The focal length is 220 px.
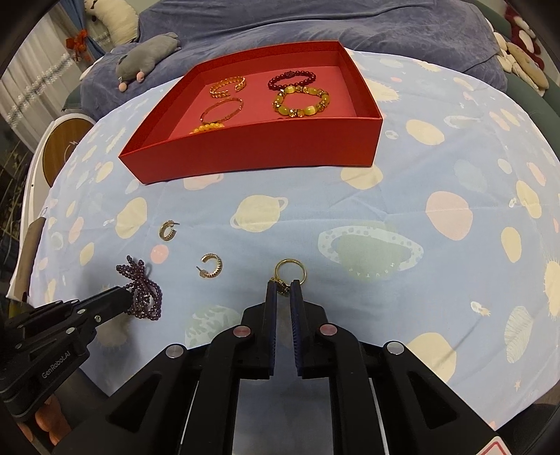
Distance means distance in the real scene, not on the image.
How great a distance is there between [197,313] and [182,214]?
8.9cm

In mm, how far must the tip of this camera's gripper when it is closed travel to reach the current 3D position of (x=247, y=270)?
32

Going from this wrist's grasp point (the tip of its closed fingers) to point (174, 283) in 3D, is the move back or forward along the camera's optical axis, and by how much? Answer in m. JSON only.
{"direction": "forward", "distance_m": 0.022}

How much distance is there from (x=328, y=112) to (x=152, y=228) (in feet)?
0.708

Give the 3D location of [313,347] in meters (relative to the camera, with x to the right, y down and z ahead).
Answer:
(0.012, 0.042, 0.074)

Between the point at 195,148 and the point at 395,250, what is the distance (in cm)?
17.2

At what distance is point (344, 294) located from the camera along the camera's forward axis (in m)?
0.127

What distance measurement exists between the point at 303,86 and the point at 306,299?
0.248 metres

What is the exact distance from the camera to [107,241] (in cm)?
18.7

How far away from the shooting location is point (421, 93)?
0.210 m

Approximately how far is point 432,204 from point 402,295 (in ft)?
0.260

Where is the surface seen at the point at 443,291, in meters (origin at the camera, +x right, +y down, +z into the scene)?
(0.110, 0.038, 0.113)

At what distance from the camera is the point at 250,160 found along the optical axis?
17.2 cm

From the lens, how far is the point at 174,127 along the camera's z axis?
0.250m

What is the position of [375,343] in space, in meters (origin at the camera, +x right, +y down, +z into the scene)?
(0.057, 0.065, 0.110)

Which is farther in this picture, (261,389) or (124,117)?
(124,117)

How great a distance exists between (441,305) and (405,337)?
3.4cm

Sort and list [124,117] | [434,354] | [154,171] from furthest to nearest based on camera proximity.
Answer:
[124,117], [154,171], [434,354]

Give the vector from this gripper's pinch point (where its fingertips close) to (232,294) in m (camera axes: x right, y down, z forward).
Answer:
(-0.034, 0.003, 0.011)

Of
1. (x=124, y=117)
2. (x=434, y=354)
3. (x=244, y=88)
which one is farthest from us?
(x=124, y=117)

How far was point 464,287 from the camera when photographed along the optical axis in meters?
0.110

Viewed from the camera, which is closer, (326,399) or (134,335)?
(326,399)

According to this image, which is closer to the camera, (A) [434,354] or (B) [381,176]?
(A) [434,354]

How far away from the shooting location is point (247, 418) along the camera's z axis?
0.329 ft

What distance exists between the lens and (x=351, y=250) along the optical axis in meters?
0.139

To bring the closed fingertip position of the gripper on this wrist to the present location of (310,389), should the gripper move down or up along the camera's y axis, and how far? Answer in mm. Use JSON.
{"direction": "down", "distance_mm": 55}

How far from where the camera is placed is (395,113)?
0.633 ft
